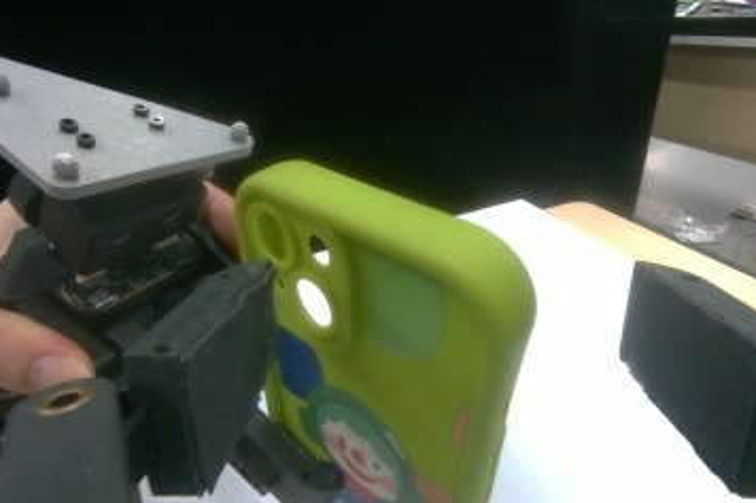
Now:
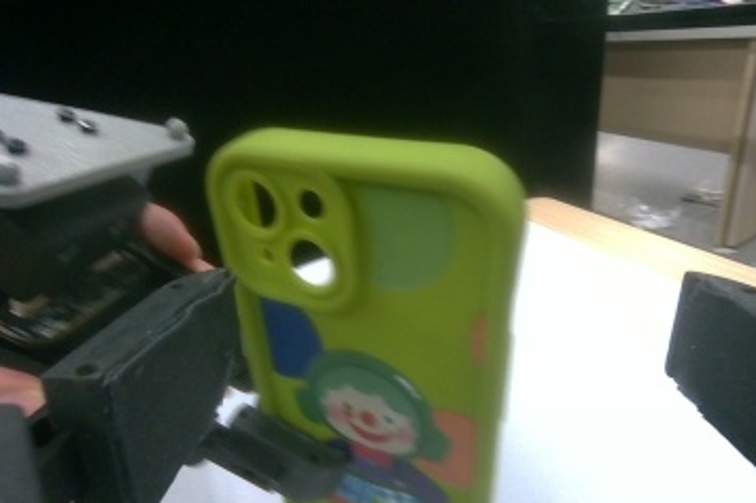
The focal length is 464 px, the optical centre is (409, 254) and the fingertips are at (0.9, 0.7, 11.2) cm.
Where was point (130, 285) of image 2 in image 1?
[181, 268]
